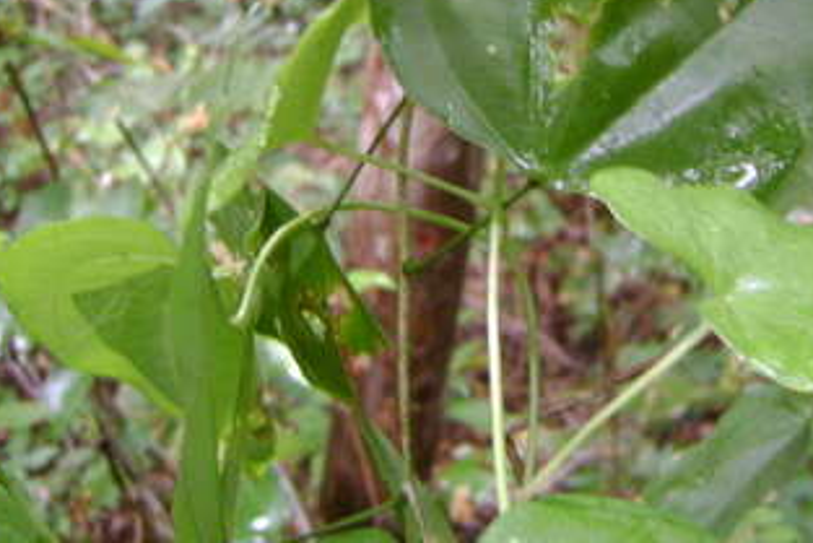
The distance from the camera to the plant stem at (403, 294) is 38 centimetres.
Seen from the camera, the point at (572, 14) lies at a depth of 36 centimetres.
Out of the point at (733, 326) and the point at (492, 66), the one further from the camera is the point at (492, 66).
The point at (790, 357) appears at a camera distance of 29 centimetres.
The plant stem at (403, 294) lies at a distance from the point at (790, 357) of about 12 centimetres.
